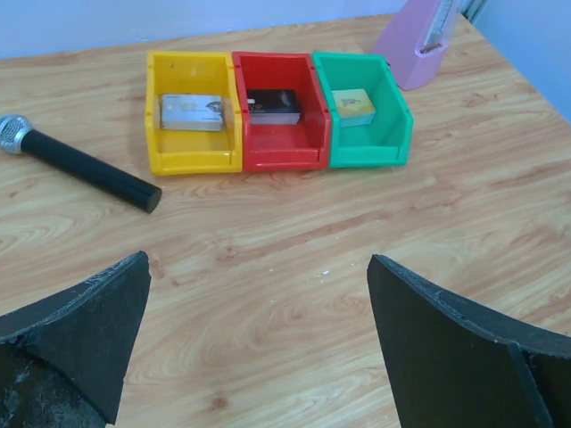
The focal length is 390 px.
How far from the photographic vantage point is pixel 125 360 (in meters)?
0.120

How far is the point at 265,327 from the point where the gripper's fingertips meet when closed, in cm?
31.3

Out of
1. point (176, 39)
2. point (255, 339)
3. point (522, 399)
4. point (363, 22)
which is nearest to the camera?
point (522, 399)

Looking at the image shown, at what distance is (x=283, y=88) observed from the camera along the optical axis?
0.613m

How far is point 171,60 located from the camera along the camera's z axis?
0.539m

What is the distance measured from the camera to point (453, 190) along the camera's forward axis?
0.603 m

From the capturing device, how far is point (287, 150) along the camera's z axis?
524 millimetres

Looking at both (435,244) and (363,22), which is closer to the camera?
(435,244)

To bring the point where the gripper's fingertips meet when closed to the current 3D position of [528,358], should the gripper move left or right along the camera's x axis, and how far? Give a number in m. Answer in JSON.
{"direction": "right", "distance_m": 0.050}

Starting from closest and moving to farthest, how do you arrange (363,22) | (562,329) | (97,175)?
(97,175) → (562,329) → (363,22)

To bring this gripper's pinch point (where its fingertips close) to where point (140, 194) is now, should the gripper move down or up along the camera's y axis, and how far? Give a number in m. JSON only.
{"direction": "up", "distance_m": 0.043}

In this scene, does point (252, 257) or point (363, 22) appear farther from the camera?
point (363, 22)

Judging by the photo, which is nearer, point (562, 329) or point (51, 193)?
point (51, 193)

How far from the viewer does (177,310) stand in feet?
1.416

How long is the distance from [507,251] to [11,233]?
0.654 m

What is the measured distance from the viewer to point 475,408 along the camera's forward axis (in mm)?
78

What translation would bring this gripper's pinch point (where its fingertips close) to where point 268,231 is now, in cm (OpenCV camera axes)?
(-1.3, 0.4, 35.8)

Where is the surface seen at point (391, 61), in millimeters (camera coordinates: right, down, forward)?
(188, -273, 705)

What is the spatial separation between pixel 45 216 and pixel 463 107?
2.290 ft

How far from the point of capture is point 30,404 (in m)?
0.070

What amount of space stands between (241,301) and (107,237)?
18.2 centimetres

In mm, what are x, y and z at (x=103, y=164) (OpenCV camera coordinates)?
(-232, -63, 475)

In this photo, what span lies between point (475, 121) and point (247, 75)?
1.352 feet

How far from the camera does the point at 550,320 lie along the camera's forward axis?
0.516 m

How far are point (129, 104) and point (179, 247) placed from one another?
0.258 metres

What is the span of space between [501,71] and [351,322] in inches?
25.16

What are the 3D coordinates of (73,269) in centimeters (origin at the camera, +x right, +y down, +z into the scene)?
(-24.7, 6.5, 43.2)
